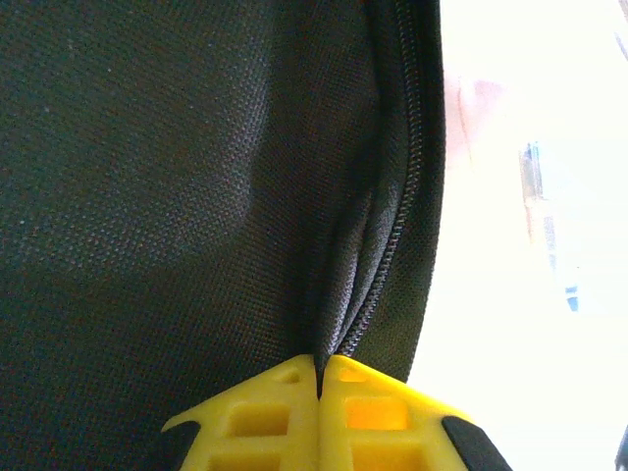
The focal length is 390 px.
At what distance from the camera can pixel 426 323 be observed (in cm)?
19.0

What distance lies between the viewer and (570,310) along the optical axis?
0.829 ft

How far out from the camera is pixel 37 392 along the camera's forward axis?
0.082 metres

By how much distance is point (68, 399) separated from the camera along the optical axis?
0.084 m

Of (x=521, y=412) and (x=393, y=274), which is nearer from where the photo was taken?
(x=393, y=274)

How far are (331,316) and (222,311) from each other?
1.15 inches

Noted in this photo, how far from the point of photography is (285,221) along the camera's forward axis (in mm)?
114

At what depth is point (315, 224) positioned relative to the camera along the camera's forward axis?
120 millimetres

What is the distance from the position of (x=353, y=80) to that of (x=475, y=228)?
0.405ft

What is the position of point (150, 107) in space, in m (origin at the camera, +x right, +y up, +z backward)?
(-0.041, 0.031, -0.095)

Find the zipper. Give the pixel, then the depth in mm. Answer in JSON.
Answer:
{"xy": [406, 196], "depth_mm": 124}

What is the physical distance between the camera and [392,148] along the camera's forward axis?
127 mm

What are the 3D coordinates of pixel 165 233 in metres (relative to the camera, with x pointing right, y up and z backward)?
(-0.037, 0.000, -0.095)

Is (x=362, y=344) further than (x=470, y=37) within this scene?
No

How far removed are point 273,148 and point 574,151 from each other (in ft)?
0.841

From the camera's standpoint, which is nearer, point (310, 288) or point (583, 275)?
point (310, 288)

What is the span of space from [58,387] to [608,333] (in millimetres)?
333

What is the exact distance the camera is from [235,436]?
0.065 meters
